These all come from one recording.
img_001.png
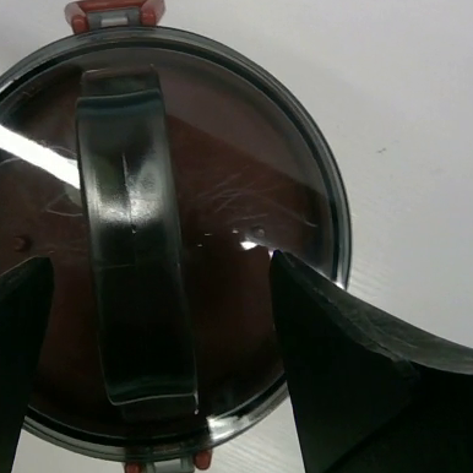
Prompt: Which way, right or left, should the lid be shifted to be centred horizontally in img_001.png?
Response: right

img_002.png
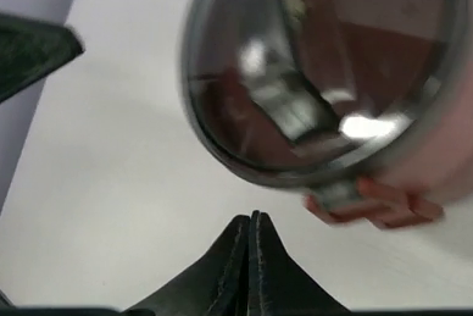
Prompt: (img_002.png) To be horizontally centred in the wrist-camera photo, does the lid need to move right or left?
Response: left

